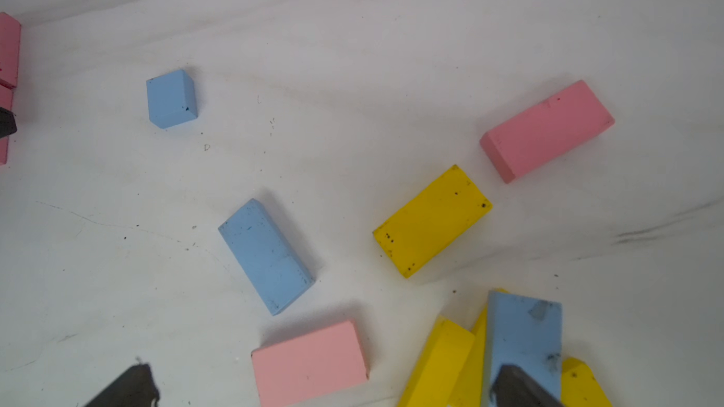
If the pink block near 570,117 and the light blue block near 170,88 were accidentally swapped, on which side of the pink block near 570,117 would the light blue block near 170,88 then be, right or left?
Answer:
right
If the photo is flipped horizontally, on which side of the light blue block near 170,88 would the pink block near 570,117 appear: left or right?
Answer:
left
